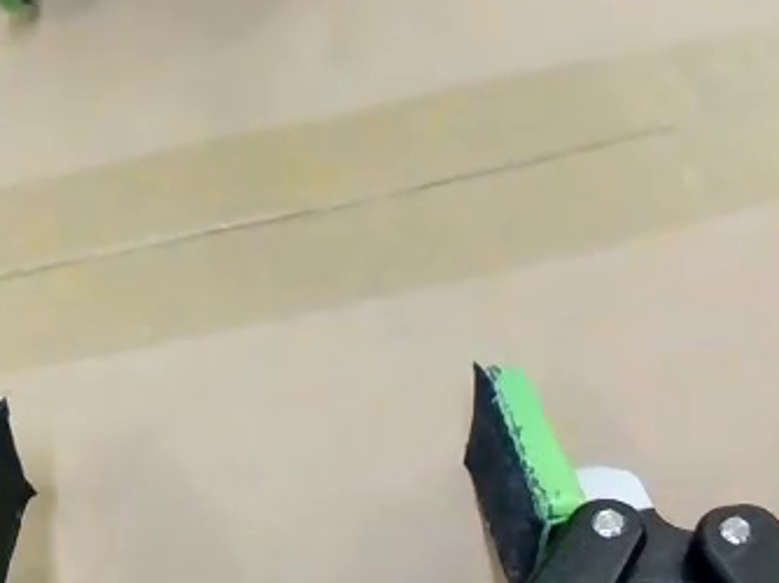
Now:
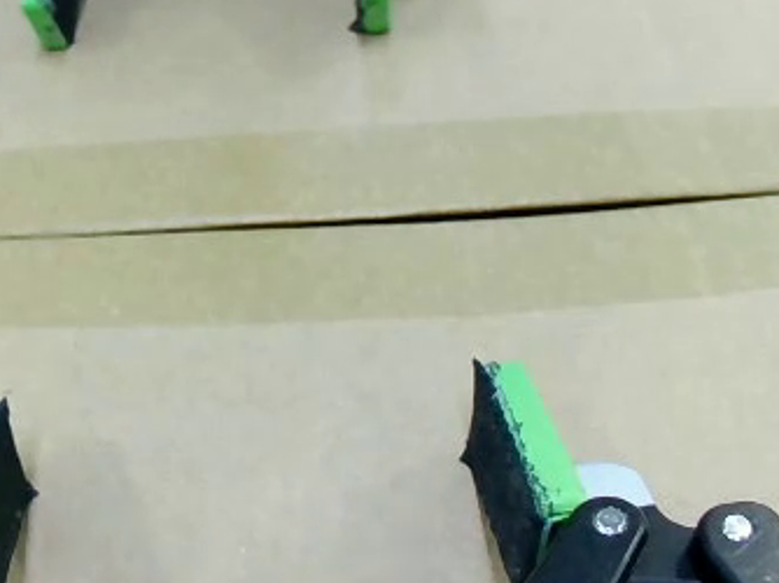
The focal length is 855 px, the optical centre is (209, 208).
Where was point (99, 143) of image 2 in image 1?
[85, 164]
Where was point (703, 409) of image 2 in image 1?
[711, 325]
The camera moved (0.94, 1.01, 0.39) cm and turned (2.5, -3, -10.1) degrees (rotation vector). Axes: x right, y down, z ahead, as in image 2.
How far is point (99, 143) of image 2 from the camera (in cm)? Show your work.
In image 1: (85, 164)
Lens distortion: small
Without the rotation = (85, 164) rotated by (-2.5, 3, 10.1) degrees = (137, 184)
Shift in y = 184 − 143 = 41 px
Pixels from centre = 184 − 208 = -24 px
Depth = (focal length × move down − pixels from centre × move ahead) ÷ shift = (855 × 1.01 − (-24) × 0.39) ÷ 41 = (863.55 − (-9.36)) ÷ 41 = 872.91 ÷ 41 = 21.3 cm
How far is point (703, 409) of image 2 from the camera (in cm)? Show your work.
In image 1: (711, 325)
Lens distortion: too large to triangulate
Depth ≈ 14.2 cm
